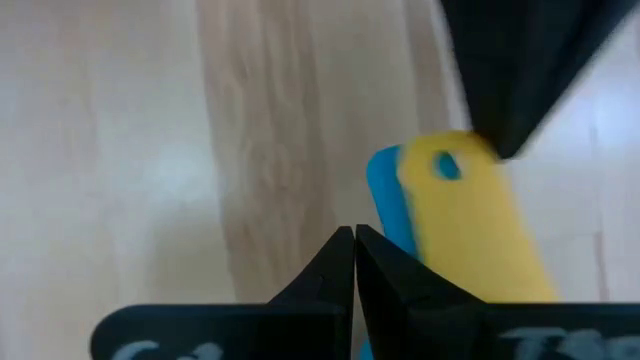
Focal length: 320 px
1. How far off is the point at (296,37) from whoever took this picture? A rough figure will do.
138 mm or so.
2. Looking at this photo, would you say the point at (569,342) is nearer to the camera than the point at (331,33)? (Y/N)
Y
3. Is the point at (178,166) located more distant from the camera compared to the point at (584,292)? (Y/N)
N
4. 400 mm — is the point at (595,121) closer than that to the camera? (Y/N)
Y
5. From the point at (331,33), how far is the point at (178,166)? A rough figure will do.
Estimated: 85 mm.
